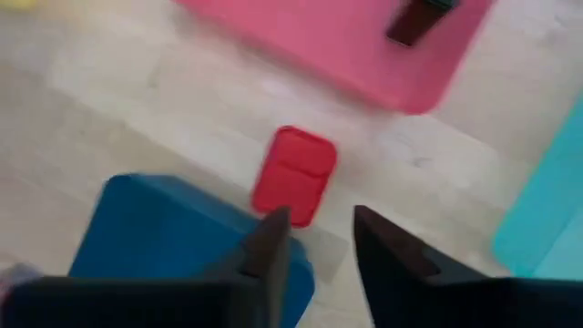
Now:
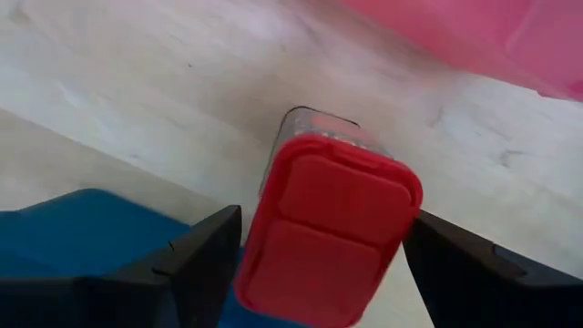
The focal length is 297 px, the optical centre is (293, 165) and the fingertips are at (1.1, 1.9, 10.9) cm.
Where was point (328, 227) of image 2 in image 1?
[294, 166]
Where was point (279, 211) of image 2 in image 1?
[274, 157]
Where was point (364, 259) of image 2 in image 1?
[311, 184]
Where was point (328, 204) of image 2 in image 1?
[294, 155]
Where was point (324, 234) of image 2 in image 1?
[293, 170]
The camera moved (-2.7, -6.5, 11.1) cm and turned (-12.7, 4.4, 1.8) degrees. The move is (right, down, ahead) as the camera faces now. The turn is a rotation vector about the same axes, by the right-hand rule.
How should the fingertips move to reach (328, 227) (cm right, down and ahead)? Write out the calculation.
Match in image 1: (294, 166)
Lens distortion: small
With the camera's turn undone = (294, 166) rotated by (12.7, -4.4, -1.8) degrees = (270, 99)
Parallax in y = 99 − 227 = -128 px
Pixels from centre = 99 − 165 = -66 px
Depth = (focal length × move down − pixels from centre × move ahead) / parallax = (297 × (-6.5) − (-66) × 11.1) / (-128) = (-1930.5 − (-732.6)) / (-128) = -1197.9 / (-128) = 9.4 cm
Right of the camera = (x − centre x) × depth / focal length = (328 − 293) × 9.4 / 297 = 1.1 cm
Down from the camera = (y − centre y) × depth / focal length = (227 − 165) × 9.4 / 297 = 2.0 cm
Offset = (right, down, depth) − fingertips = (1.1, 2.0, 9.4) − (1.1, 1.9, 10.9) = (0.0, 0.1, -1.5) cm
Between the fingers? yes
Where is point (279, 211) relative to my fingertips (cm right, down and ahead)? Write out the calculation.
Match in image 1: (274, 157)
Lens distortion: small
With the camera's turn undone = (274, 157) rotated by (12.7, -4.4, -1.8) degrees = (249, 90)
Parallax in y = 90 − 211 = -121 px
Pixels from centre = 90 − 165 = -75 px
Depth = (focal length × move down − pixels from centre × move ahead) / parallax = (297 × (-6.5) − (-75) × 11.1) / (-121) = (-1930.5 − (-832.5)) / (-121) = -1098 / (-121) = 9.1 cm
Right of the camera = (x − centre x) × depth / focal length = (279 − 293) × 9.1 / 297 = -0.4 cm
Down from the camera = (y − centre y) × depth / focal length = (211 − 165) × 9.1 / 297 = 1.4 cm
Offset = (right, down, depth) − fingertips = (-0.4, 1.4, 9.1) − (1.1, 1.9, 10.9) = (-1.5, -0.5, -1.8) cm
Between the fingers? maybe
